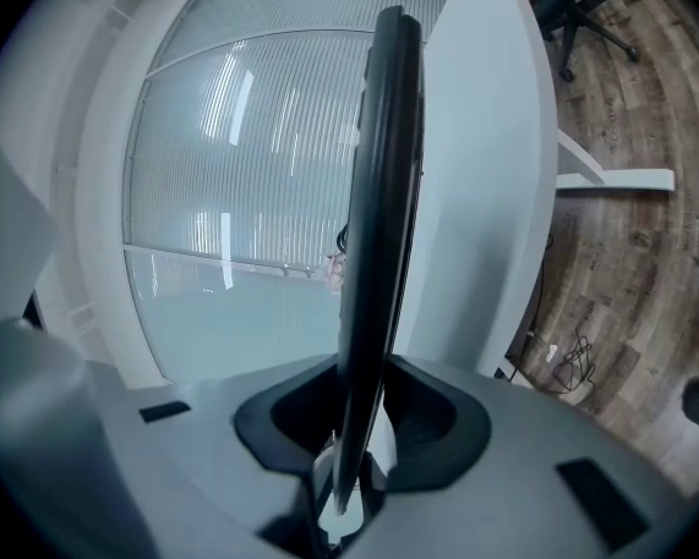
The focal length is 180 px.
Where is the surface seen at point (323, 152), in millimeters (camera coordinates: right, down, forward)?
(-98, -447, 568)

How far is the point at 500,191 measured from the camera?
0.090 m

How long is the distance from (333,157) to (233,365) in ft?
3.761

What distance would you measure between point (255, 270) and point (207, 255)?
259mm

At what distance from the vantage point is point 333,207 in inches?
24.95

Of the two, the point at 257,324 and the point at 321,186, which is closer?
the point at 321,186

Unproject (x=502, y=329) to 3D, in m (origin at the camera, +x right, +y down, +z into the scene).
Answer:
(0.104, 0.036, 0.102)

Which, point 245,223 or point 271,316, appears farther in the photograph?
point 271,316

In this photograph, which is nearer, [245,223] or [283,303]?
[245,223]

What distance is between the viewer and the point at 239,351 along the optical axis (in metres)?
0.881

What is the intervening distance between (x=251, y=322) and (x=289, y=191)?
60.1cm

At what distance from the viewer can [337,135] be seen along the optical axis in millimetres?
543

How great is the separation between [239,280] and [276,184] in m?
0.431

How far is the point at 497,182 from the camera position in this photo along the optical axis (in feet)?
0.292

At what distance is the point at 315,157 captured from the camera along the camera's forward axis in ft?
1.889

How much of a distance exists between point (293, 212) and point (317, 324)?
1.546ft

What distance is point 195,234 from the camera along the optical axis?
0.694m

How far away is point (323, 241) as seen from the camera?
0.675 m

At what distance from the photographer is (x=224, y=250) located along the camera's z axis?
2.326 feet

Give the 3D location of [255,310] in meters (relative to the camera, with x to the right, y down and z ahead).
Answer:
(-0.422, 0.140, 0.789)

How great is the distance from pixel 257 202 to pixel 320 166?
0.273 m
